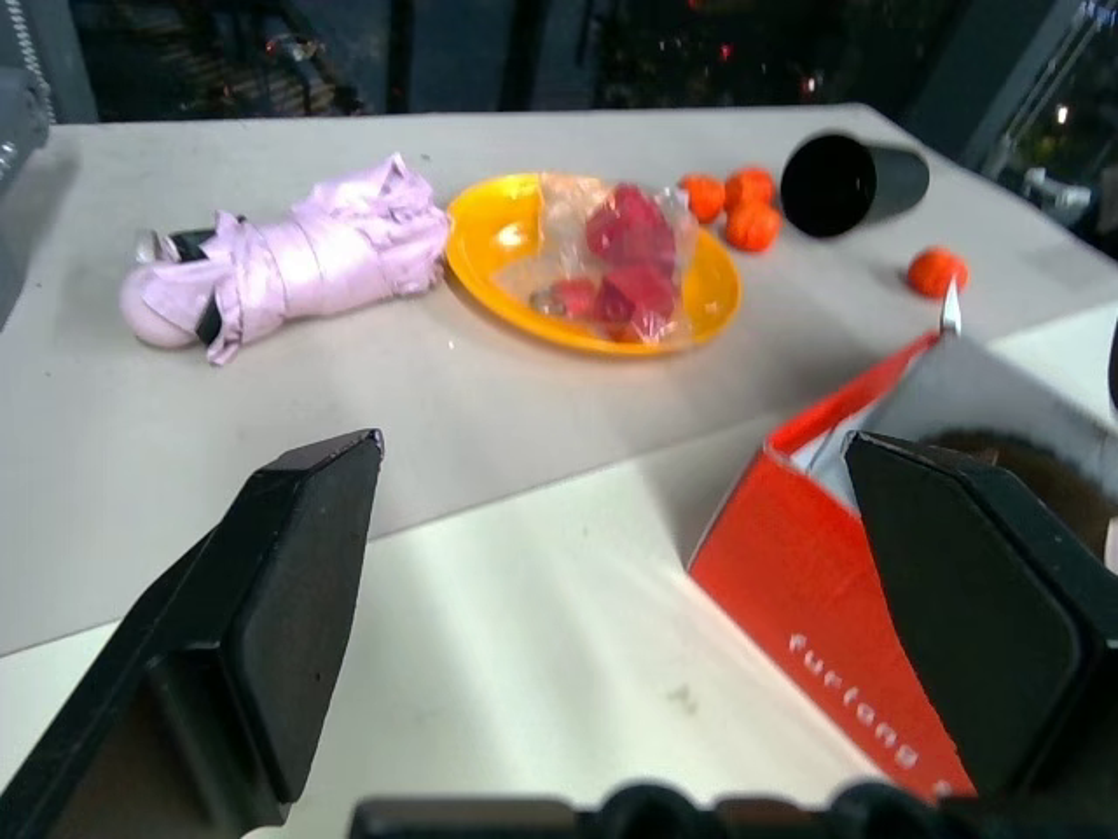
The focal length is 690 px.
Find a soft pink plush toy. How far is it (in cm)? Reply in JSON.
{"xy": [296, 264], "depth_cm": 33.7}
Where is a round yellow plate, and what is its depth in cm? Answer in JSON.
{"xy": [503, 257], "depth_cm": 43.7}
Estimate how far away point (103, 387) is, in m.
0.31
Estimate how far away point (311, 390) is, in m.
0.34
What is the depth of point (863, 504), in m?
0.10
